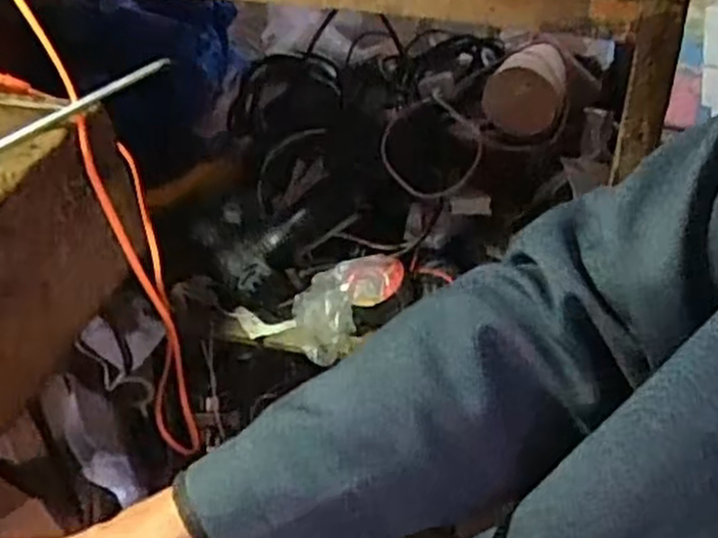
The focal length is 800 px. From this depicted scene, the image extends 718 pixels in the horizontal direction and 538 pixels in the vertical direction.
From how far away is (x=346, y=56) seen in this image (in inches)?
40.18

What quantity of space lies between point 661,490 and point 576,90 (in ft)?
2.393

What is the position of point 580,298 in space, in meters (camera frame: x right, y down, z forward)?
(0.097, 0.013, 0.343)

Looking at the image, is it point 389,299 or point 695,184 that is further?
point 389,299

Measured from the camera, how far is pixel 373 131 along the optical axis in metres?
0.956

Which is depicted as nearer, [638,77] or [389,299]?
[638,77]

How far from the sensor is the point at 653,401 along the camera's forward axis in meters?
0.268

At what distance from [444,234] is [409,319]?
1.488 feet

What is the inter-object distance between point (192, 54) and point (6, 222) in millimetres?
459

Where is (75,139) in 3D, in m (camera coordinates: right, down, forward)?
(-0.177, -0.082, 0.533)

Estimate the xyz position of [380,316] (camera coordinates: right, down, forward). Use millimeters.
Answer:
(23, 48, 818)

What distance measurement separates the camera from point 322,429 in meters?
0.358

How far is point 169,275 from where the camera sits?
850mm

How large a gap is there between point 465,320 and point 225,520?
0.136 m

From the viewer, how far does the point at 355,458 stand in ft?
1.159

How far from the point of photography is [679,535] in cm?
27.1

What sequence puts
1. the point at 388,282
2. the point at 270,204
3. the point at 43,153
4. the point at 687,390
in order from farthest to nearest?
the point at 270,204, the point at 388,282, the point at 43,153, the point at 687,390

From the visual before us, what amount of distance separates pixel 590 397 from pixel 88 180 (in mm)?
355

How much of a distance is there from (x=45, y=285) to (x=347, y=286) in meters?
0.325

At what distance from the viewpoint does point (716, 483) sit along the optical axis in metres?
0.255

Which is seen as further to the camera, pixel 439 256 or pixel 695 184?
pixel 439 256

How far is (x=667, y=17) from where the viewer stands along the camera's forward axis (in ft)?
1.654

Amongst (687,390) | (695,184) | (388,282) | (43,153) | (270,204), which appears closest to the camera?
(687,390)
